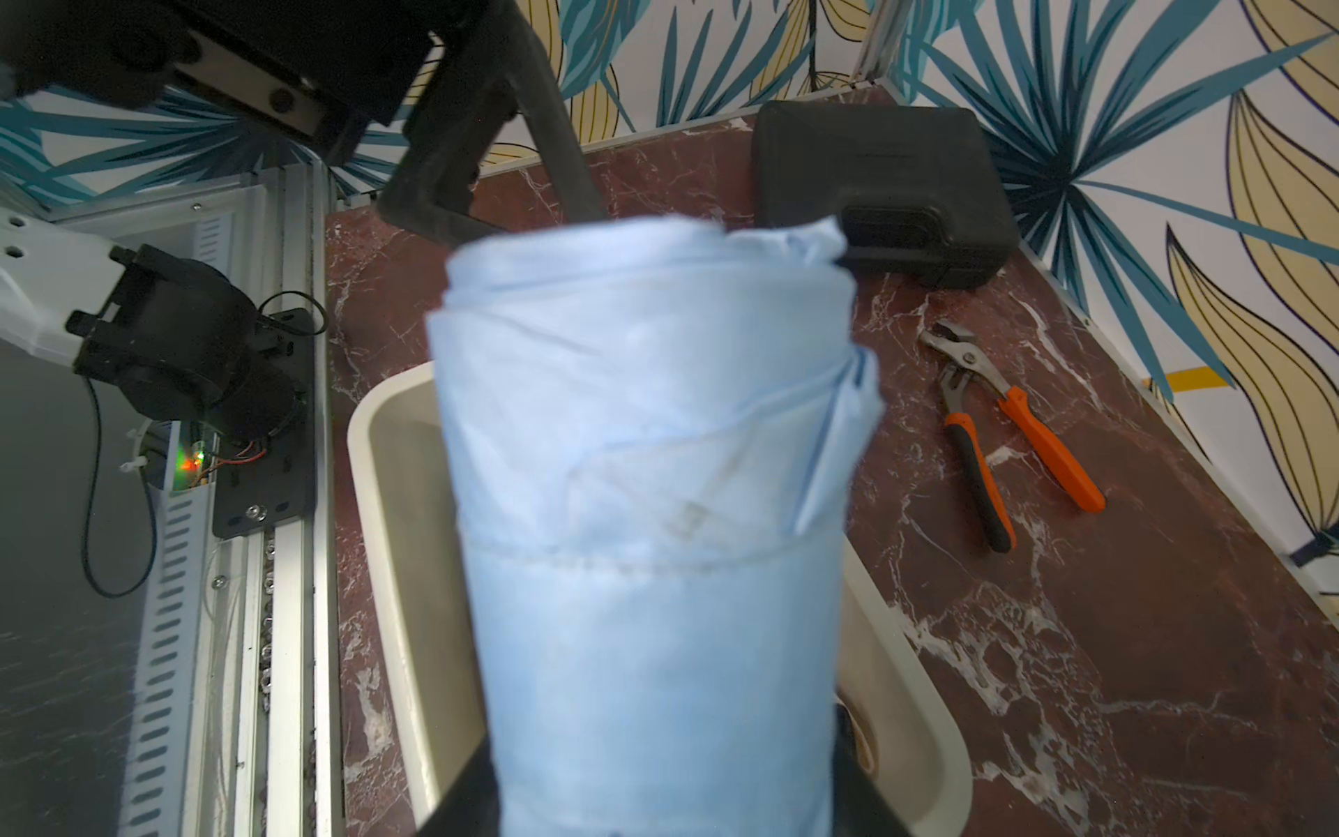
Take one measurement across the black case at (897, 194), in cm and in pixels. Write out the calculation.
True size ≈ 23.7 cm
Opposite edges: (755, 187), (1007, 201)
Size in the image = √((1007 − 755)² + (201 − 187)²) = 252 px
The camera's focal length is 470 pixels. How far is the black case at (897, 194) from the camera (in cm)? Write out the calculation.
Distance = focal length × true size / size in the image = 470 × 23.7 / 252 = 44.2 cm
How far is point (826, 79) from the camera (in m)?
0.680
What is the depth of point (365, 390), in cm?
43.2
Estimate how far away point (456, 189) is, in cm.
14.2
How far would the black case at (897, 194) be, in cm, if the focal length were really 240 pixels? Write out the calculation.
Distance = focal length × true size / size in the image = 240 × 23.7 / 252 = 22.6 cm
